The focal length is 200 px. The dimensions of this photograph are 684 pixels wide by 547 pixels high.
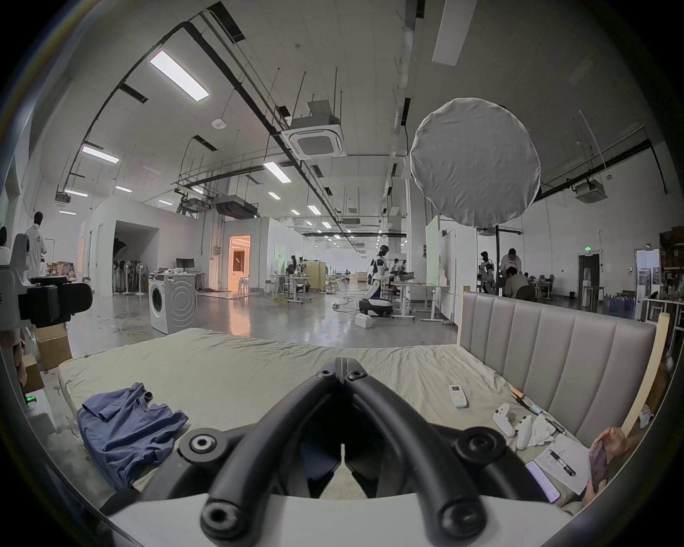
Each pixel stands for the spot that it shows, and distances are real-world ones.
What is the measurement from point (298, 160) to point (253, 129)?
6.559ft

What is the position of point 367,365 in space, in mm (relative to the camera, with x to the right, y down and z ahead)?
(123, 452, 921)

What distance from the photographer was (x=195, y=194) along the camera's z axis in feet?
18.543

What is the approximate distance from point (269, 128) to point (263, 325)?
11.992 feet

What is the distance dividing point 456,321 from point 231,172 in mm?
6679

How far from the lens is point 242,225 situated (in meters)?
7.372

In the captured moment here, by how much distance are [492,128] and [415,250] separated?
532.5 centimetres

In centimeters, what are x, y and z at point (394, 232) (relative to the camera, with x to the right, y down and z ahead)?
(203.3, -161.2, 755.7)

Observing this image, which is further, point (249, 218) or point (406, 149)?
point (249, 218)

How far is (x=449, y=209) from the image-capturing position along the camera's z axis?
1216mm

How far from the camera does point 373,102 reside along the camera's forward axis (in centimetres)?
387.6

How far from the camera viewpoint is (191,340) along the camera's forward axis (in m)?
1.014

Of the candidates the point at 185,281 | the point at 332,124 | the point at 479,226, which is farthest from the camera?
the point at 332,124

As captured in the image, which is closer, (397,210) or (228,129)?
(228,129)

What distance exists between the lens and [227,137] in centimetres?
481.2

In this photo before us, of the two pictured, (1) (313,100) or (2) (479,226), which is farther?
(1) (313,100)

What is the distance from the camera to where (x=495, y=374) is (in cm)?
65.7

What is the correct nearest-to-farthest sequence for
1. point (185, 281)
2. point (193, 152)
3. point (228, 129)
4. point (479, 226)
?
1. point (479, 226)
2. point (185, 281)
3. point (228, 129)
4. point (193, 152)

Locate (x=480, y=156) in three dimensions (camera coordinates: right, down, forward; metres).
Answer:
(0.780, -0.662, 0.846)

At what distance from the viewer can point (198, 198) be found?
20.519ft

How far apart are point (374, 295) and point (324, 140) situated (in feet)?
10.806

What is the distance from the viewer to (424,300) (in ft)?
18.171

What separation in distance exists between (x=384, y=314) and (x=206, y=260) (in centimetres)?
675.5
